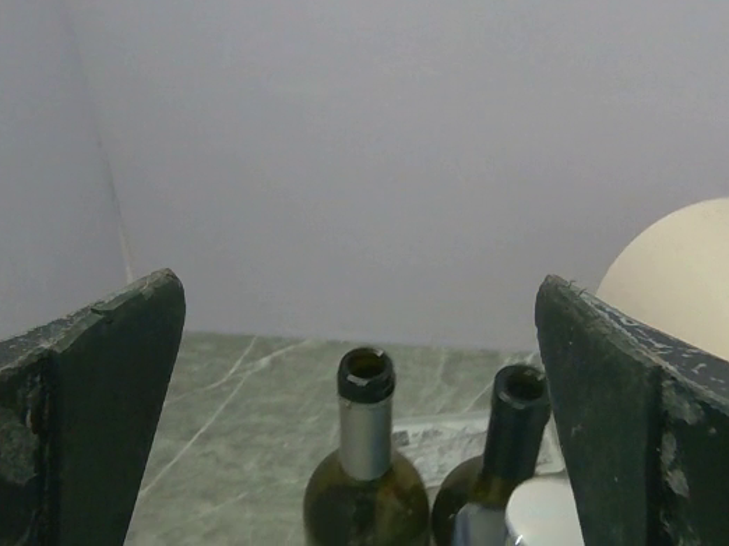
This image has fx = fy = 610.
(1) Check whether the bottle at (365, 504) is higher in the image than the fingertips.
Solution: No.
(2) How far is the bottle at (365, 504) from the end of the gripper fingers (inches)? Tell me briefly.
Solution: 8.7in, roughly.
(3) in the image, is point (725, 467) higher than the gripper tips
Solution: No.
